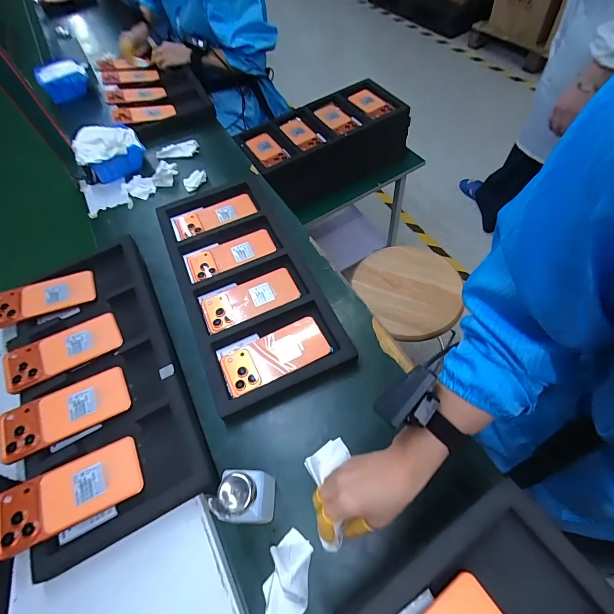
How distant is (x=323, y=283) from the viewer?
65.8cm

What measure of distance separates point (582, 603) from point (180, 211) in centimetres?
83.5

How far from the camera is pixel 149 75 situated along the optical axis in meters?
0.99

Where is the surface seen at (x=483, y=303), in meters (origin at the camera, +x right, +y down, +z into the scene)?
(0.173, -0.004, 0.340)

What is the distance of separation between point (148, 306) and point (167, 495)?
29.2 cm

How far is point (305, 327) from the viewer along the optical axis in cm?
59.6

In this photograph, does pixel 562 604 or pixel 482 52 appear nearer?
pixel 562 604

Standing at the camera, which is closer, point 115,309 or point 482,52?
point 115,309

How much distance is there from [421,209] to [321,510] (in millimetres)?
1634

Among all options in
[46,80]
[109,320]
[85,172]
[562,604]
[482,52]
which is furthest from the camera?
[482,52]

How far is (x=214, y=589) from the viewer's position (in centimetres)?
41.2

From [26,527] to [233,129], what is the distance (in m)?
1.16

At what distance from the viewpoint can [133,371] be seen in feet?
1.79

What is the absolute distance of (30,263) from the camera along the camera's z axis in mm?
704

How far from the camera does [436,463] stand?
36.7cm

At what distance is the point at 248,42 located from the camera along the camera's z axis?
89.5cm

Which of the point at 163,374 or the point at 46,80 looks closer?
the point at 163,374

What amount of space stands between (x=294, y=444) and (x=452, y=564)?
254 mm

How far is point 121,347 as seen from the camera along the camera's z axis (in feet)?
1.88

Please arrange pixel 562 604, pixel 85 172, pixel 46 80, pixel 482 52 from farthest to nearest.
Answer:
pixel 482 52, pixel 46 80, pixel 85 172, pixel 562 604

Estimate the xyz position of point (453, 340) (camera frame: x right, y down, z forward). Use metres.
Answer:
(0.420, 0.097, 0.995)

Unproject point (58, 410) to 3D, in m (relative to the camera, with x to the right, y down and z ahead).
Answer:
(-0.361, 0.151, 0.507)

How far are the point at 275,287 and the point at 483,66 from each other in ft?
5.98
